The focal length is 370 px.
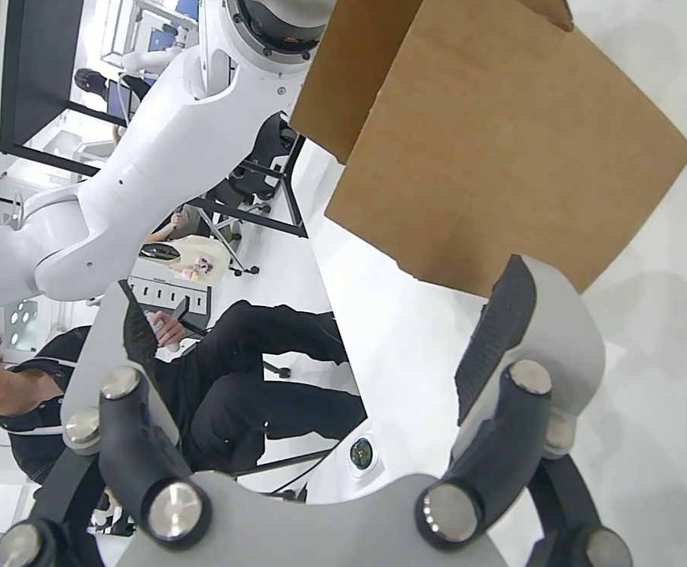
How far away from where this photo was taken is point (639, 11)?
5.76 inches

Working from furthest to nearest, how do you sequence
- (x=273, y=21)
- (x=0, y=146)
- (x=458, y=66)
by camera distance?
(x=0, y=146) > (x=273, y=21) > (x=458, y=66)

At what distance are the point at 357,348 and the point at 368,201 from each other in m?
0.19

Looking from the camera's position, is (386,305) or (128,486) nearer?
(128,486)

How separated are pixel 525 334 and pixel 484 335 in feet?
0.04

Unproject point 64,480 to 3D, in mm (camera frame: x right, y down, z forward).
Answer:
(-53, 38, 71)

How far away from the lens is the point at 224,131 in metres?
0.29

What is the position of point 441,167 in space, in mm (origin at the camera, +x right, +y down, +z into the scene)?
(29, -33, 111)

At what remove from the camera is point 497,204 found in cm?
12.2

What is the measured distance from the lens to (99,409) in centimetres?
7.6

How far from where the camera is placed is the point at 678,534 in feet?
0.38

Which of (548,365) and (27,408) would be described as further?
(27,408)

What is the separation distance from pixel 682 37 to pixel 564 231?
9.5 centimetres

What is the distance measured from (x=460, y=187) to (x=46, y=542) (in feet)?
0.41

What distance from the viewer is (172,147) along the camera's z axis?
0.963ft

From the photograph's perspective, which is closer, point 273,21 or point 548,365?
point 548,365

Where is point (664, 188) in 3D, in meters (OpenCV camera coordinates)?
(0.115, -0.033, 0.131)

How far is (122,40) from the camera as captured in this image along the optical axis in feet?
10.85

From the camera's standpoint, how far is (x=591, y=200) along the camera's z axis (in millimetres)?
128

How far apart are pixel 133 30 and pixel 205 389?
3.94 metres

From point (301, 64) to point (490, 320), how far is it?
0.22 m

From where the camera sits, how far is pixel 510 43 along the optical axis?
0.09m

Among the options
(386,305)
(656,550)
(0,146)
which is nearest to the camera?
(656,550)
